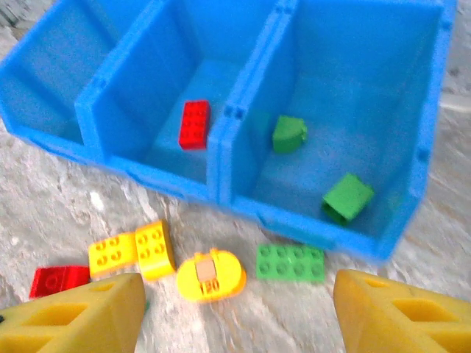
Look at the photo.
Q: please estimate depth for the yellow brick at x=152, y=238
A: The camera is 30.7 cm from the yellow brick at x=152, y=238.
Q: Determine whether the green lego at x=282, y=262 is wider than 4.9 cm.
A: No
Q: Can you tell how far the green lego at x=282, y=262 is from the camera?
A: Depth: 27.6 cm.
